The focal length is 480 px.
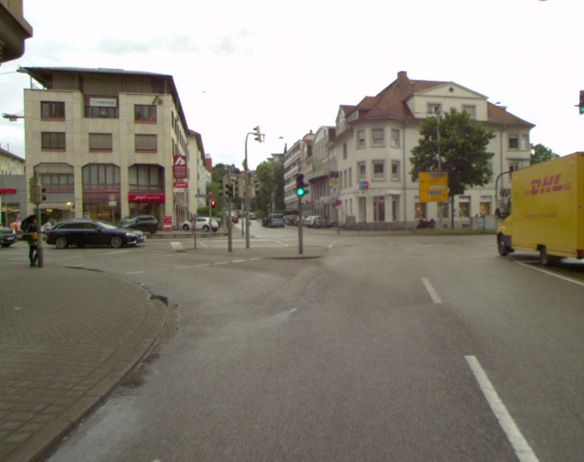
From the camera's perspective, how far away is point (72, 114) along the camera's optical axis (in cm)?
4983

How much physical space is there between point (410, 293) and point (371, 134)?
39814 millimetres

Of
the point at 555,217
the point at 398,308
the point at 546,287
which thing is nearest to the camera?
the point at 398,308

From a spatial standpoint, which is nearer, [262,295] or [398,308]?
[398,308]

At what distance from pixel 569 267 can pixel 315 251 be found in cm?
995

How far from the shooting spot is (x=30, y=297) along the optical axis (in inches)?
428

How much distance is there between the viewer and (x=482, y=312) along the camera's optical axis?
7192mm

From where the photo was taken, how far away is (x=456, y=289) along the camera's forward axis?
942 cm

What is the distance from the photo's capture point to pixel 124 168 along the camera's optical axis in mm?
50471

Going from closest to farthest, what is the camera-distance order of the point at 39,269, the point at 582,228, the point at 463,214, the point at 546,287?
1. the point at 546,287
2. the point at 582,228
3. the point at 39,269
4. the point at 463,214

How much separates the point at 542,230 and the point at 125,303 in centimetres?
1045

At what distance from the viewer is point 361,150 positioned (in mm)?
48328

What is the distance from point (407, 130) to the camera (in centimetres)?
4776

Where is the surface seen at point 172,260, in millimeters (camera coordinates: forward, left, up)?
(18323, 4267, -1096)

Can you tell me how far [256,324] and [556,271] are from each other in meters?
8.39

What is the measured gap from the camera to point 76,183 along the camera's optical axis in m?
49.9

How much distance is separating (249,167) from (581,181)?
562 inches

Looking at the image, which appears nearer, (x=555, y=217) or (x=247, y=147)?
(x=555, y=217)

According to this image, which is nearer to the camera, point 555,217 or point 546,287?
point 546,287

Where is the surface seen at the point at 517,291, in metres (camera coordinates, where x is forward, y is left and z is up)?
(8.86, -4.43, -1.18)

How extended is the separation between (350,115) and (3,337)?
5013 centimetres

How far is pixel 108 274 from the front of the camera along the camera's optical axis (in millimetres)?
15071

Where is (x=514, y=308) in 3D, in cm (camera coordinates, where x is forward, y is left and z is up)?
(745, -367, -126)
